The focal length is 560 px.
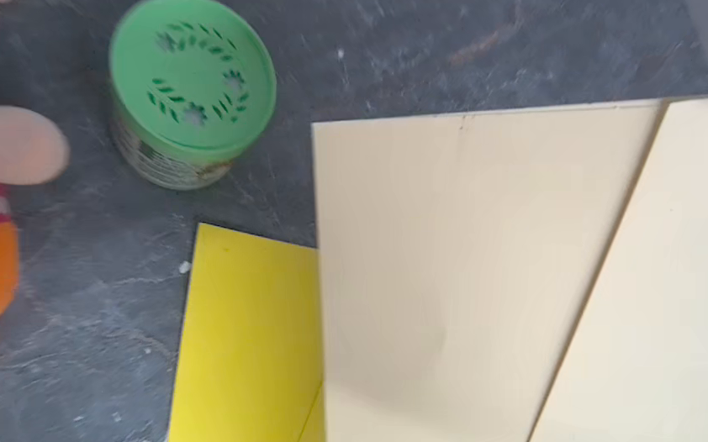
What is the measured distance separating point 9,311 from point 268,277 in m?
0.112

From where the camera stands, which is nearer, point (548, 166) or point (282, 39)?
point (548, 166)

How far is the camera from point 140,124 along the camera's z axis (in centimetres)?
22.4

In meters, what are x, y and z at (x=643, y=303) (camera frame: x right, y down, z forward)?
(0.073, 0.020, 0.145)

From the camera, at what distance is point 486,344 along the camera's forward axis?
0.463 ft

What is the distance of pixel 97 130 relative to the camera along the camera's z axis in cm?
26.4

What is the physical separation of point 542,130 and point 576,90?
1.057 feet

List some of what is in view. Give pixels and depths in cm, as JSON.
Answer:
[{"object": "green-lidded tin", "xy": [193, 83], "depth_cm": 23.8}]

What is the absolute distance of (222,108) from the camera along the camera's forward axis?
0.242 meters

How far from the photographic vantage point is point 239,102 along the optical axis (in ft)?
0.808

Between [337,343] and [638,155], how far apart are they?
0.086 meters

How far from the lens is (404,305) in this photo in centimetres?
13.8

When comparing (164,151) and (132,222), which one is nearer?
(164,151)

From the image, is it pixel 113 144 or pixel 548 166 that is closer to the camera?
pixel 548 166

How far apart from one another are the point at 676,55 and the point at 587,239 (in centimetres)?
45.3

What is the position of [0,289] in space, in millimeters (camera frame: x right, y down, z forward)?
(-122, 22, 191)

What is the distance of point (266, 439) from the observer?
0.841 feet

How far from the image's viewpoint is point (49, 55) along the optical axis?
26.4cm
